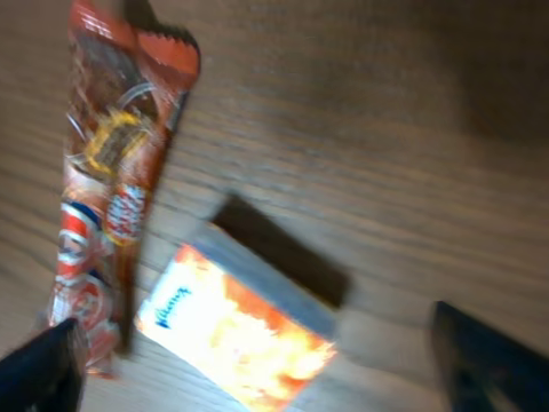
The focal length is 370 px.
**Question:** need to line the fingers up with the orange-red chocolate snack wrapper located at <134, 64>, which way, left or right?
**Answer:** left

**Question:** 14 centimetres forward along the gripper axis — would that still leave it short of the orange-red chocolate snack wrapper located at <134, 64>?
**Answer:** No

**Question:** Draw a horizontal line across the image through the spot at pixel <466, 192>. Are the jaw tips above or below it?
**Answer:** Below

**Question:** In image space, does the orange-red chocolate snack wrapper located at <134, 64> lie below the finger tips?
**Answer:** No

